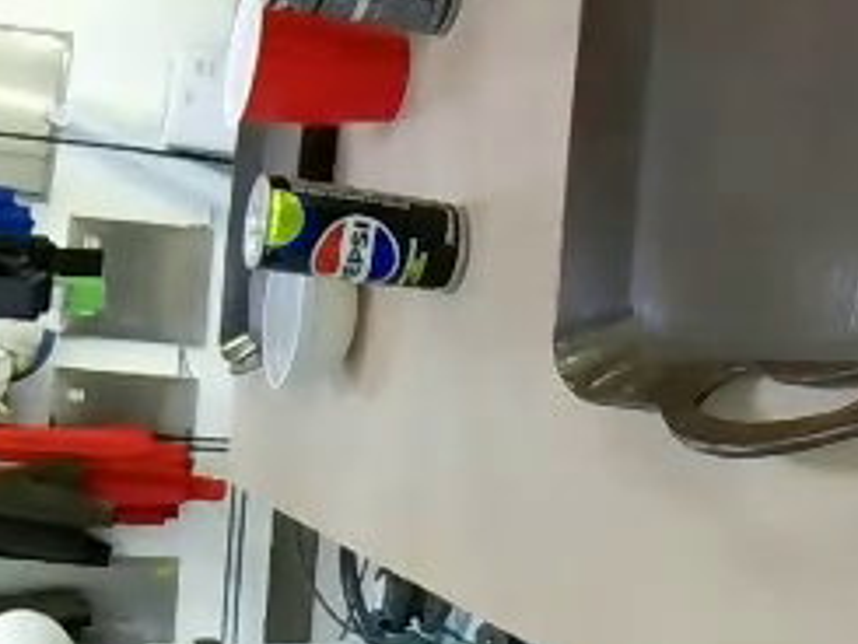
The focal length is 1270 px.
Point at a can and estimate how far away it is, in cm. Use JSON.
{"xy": [334, 232], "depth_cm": 65.6}
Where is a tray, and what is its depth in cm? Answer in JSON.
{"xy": [849, 169], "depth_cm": 38.5}
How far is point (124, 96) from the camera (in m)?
4.391
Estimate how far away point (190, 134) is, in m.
4.510
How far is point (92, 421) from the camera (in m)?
4.571
